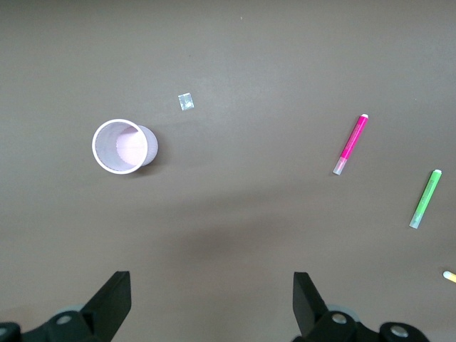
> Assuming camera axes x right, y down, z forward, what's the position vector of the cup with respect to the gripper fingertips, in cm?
-19.6, -11.7, 37.1
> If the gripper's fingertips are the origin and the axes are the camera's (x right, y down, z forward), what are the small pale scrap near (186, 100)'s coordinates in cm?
-7.5, -20.6, 37.3
